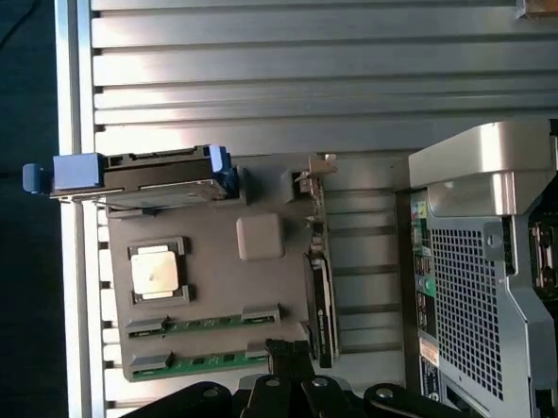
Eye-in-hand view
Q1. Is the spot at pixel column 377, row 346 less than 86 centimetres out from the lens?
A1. yes

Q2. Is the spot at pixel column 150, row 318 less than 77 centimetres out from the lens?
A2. yes

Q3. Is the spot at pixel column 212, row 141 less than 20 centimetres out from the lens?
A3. no

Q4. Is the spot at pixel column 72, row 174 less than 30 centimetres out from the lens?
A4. yes

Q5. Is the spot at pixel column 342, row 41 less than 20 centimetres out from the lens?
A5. no

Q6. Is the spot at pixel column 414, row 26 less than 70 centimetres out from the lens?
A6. yes

